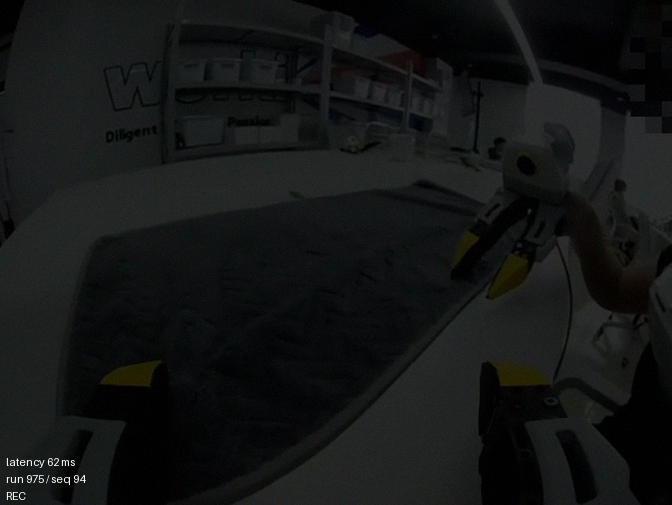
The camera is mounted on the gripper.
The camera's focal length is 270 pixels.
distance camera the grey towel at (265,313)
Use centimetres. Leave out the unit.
19.2
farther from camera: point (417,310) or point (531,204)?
point (531,204)
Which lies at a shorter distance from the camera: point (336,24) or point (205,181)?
point (205,181)
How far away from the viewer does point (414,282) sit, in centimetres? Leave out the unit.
24.9
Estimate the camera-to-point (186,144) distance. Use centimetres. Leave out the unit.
193.9
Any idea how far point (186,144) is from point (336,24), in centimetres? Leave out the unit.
201.6
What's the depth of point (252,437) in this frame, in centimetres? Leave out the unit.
10.4
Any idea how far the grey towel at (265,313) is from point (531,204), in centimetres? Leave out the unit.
29.6
